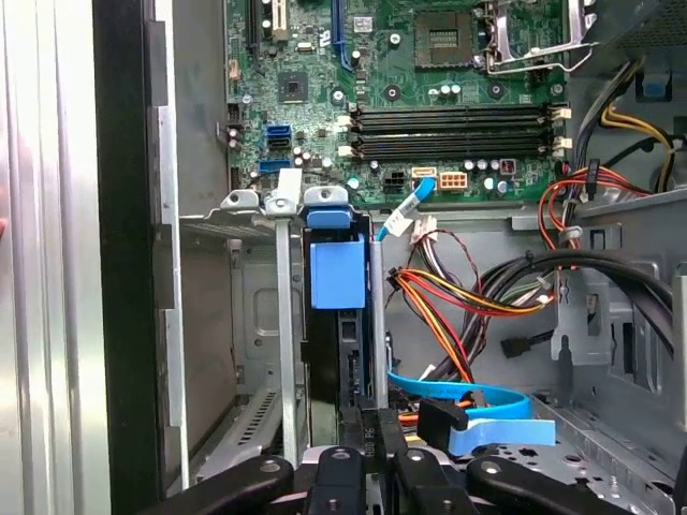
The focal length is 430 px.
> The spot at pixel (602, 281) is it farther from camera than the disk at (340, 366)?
yes
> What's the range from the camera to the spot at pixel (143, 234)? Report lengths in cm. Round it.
About 15 cm from the camera.
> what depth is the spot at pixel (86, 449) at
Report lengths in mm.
Its depth is about 331 mm.
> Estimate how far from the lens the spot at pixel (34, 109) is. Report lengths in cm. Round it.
That's 33 cm.
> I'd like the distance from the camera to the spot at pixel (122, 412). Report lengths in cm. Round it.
15 cm from the camera.
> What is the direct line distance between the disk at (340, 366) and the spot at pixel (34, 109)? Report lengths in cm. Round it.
About 33 cm.
